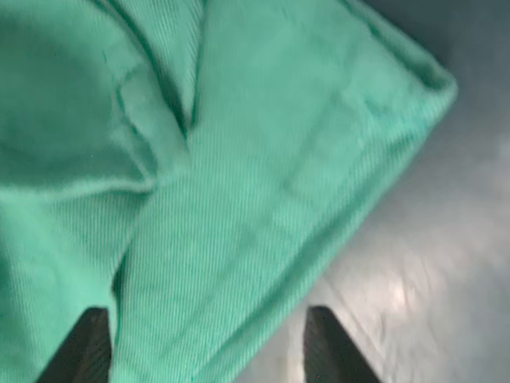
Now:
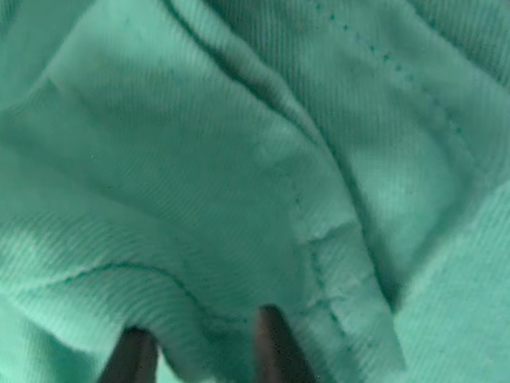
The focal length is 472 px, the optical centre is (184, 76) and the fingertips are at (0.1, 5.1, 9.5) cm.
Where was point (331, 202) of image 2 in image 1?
[125, 51]
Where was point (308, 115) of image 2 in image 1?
out of view
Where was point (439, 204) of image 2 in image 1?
[192, 34]
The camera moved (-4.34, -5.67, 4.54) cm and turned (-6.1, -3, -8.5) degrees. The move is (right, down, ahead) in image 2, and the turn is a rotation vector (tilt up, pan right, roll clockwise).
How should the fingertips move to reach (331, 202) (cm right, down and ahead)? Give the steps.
Same point in image 1: (125, 51)
Lens distortion: small
Without the rotation = (125, 51) rotated by (6.1, 3, 8.5) degrees = (157, -6)
Shift in y = -6 - 202 = -208 px
Pixels from centre = -6 - 76 = -82 px
Depth = (focal length · move down - pixels from centre · move ahead) / shift = (472 · (-5.67) - (-82) · 4.54) / (-208) = (-2676.24 - (-372.28)) / (-208) = -2303.96 / (-208) = 11.1 cm
Right of the camera ≈ 3.5 cm
Down from the camera ≈ 2.8 cm
Offset = (right, down, depth) - fingertips = (3.5, 2.8, 11.1) - (0.1, 5.1, 9.5) = (3.4, -2.3, 1.6) cm
Would the fingertips close on that exact spot? no
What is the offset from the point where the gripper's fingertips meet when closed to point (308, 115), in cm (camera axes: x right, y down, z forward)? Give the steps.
Same point in image 1: out of view, so can't triangulate
Depth by eye ≈ 11.2 cm
Right of the camera = (x - centre x) · depth / focal length = (308 - 184) · 11.2 / 472 = 2.9 cm
Down from the camera = (y - centre y) · depth / focal length = (115 - 76) · 11.2 / 472 = 0.9 cm
Offset = (right, down, depth) - fingertips = (2.9, 0.9, 11.2) - (0.1, 5.1, 9.5) = (2.8, -4.2, 1.7) cm
Would the fingertips close on that exact spot? no
